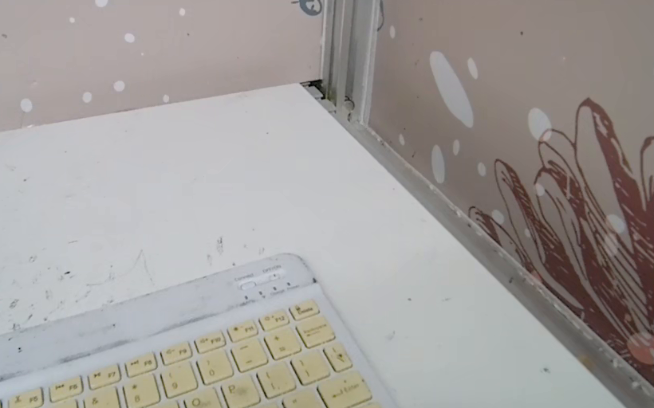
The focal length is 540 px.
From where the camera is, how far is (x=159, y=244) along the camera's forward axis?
0.322 meters

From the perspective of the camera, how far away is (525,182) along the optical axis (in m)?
0.381

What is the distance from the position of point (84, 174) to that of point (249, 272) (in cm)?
15.8

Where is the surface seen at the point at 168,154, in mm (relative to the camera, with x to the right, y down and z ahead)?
(-123, -35, 403)

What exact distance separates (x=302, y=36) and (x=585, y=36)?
276 millimetres

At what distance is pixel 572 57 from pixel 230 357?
24.7 centimetres

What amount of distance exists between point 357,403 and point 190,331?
8.9 cm

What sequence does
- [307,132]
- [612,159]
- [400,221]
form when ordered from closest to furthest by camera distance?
[612,159] < [400,221] < [307,132]

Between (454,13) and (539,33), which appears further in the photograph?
(454,13)

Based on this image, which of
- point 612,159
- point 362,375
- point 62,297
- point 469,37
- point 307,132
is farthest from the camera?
point 307,132

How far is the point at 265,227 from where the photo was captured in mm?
342

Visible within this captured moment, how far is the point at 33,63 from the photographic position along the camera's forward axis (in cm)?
42.6

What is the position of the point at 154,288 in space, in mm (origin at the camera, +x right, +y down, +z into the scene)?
(-98, 45, 291)

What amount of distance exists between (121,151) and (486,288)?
0.274 meters

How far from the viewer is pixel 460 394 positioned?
256 mm

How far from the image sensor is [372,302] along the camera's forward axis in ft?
0.978

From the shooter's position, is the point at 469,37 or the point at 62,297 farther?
the point at 469,37

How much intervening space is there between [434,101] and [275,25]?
6.59 inches

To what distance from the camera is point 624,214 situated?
0.321 meters

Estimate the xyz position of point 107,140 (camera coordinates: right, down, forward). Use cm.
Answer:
(-17.6, -4.7, 41.1)

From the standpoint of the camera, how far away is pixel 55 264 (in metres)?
0.299

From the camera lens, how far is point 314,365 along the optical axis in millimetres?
257
